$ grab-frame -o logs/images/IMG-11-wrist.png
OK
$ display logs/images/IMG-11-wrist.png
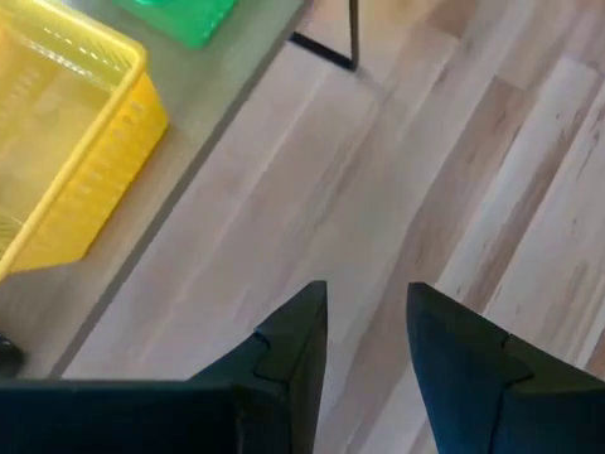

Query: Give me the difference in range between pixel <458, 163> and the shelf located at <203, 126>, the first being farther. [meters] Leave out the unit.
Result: 0.124
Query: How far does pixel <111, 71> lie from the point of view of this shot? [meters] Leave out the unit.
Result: 0.216
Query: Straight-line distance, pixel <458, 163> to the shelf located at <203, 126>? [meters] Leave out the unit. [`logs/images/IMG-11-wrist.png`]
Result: 0.227
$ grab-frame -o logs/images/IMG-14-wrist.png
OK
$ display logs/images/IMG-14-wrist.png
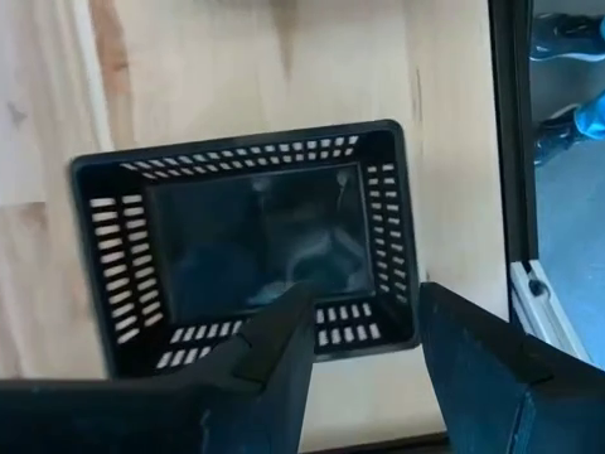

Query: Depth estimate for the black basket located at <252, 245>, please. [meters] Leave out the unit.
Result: 0.252
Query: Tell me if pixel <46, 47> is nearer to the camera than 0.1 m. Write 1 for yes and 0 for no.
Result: 0
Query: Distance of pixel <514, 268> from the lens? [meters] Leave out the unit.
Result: 0.255
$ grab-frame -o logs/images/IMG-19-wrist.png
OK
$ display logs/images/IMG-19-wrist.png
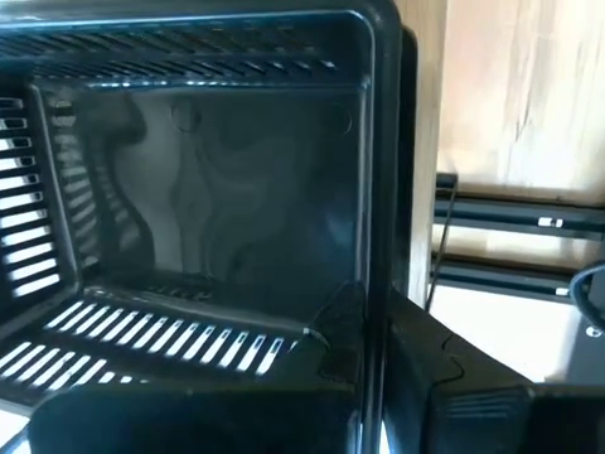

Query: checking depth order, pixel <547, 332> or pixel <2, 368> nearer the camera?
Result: pixel <2, 368>
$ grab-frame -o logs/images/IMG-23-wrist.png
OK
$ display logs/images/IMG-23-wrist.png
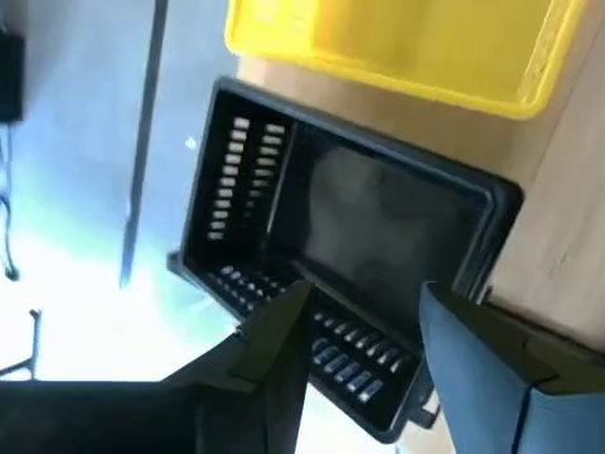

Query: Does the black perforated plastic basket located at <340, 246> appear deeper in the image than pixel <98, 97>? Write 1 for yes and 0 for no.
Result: 0
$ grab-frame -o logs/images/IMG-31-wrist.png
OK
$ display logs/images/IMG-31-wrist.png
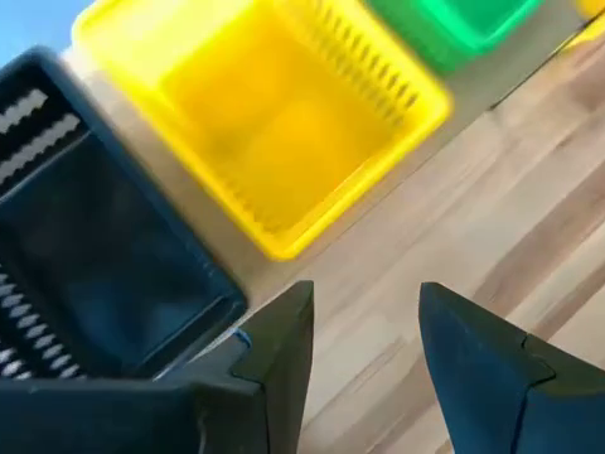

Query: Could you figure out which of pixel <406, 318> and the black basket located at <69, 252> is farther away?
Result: pixel <406, 318>
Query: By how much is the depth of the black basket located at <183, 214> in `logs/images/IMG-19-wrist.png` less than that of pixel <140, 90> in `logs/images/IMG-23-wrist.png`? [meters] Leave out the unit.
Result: 1.580
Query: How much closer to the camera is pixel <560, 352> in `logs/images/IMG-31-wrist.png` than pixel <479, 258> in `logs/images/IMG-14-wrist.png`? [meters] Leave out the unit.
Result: 0.191
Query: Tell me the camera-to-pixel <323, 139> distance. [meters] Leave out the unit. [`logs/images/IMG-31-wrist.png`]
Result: 0.254
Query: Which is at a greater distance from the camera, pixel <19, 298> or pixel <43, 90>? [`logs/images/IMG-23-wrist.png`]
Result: pixel <19, 298>
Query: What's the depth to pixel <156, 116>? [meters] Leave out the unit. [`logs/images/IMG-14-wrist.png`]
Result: 0.245
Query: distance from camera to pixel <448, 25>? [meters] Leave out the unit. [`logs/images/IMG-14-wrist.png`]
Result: 0.240
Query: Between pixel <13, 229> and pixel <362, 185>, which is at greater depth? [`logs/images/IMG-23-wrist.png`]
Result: pixel <13, 229>
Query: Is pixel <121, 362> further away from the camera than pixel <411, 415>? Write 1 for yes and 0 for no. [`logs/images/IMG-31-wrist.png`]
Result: 0
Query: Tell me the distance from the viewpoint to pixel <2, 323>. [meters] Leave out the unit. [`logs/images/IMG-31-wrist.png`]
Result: 0.214
